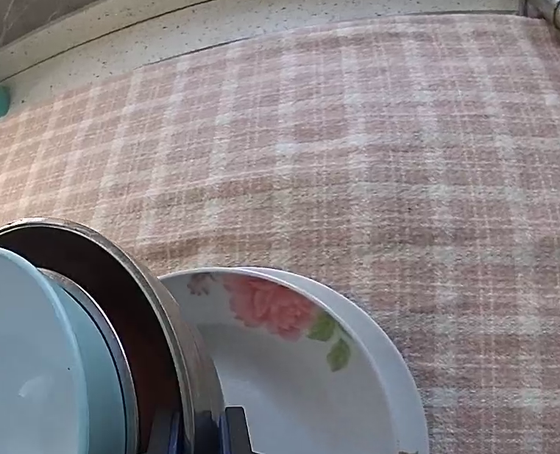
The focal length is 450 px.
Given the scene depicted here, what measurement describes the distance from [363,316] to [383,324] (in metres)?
0.029

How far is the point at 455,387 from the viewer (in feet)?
0.703

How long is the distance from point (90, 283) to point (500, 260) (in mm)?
215

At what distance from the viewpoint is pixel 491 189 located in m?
0.257

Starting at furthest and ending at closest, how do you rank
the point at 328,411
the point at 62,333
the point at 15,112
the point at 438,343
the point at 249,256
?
the point at 15,112 > the point at 249,256 > the point at 438,343 > the point at 328,411 > the point at 62,333

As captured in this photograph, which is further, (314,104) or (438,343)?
(314,104)

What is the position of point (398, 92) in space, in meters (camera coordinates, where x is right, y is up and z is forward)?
(0.087, 0.098, 0.309)

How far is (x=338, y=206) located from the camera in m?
0.276

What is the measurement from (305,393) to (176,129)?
23.2 cm

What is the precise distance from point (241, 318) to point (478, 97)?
0.224 m

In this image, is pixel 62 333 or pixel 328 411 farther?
pixel 328 411

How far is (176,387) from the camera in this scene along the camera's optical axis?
0.112 metres

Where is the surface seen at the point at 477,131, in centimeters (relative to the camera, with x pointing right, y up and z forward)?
(13.2, 6.7, 27.8)

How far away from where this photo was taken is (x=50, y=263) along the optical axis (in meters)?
0.133

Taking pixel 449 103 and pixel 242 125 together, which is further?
pixel 242 125

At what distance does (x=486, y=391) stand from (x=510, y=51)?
0.252 m

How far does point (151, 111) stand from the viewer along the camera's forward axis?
370 millimetres

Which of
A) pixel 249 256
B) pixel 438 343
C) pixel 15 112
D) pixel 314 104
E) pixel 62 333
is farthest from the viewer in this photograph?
pixel 15 112

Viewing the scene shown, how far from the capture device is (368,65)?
331 mm

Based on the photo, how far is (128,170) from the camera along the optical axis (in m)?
0.341

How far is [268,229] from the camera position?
0.283 m

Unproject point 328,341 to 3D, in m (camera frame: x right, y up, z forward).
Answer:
(0.022, -0.050, 0.197)
